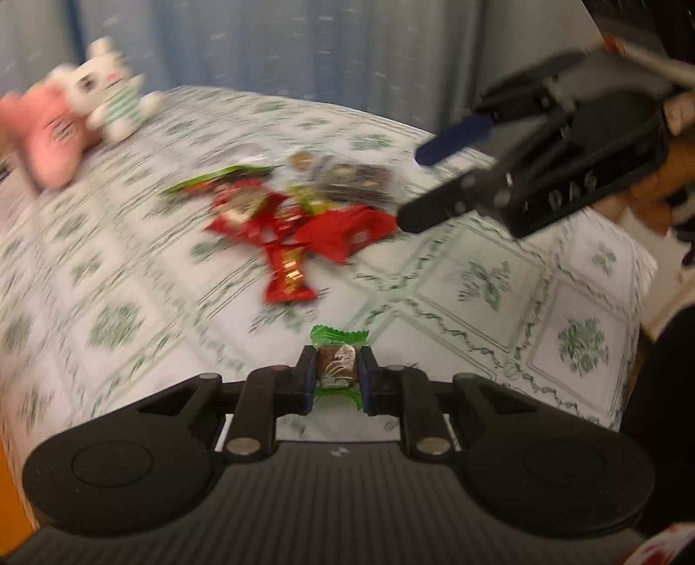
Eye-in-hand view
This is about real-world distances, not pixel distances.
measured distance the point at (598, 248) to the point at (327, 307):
24.4 centimeters
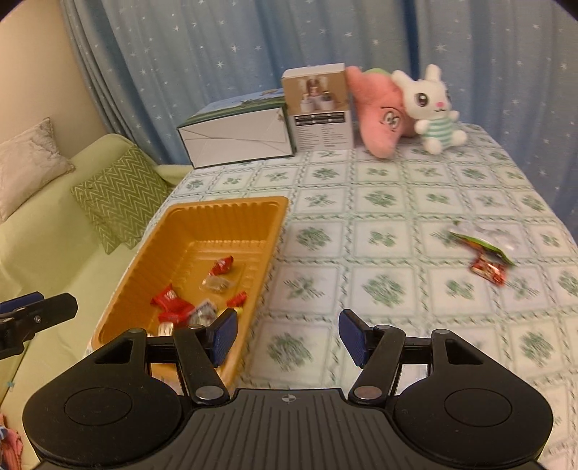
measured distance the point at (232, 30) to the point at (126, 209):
86.4 centimeters
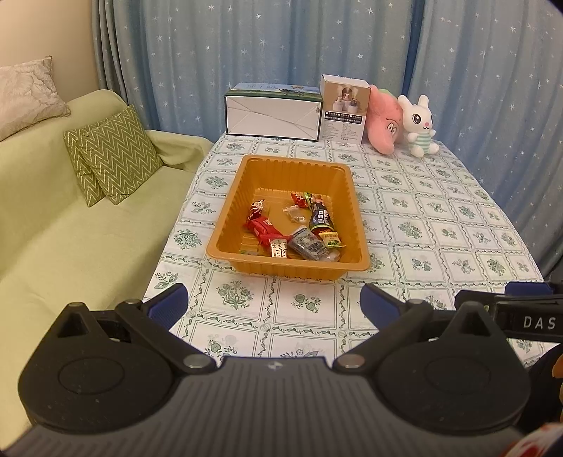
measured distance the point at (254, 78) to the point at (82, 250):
97.9 centimeters
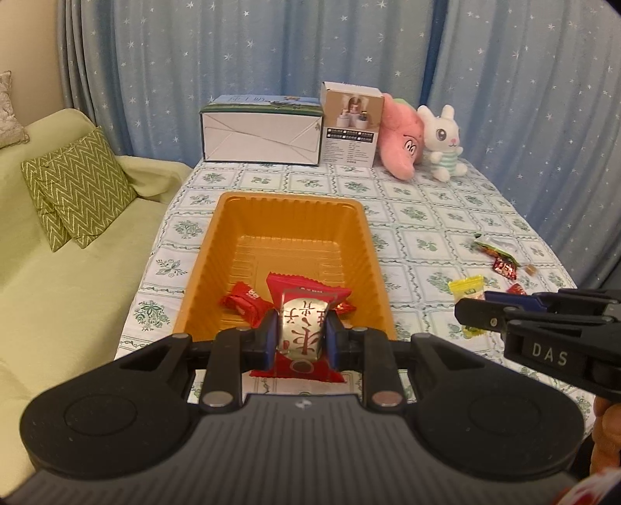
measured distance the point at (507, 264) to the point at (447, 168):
31.2 centimeters
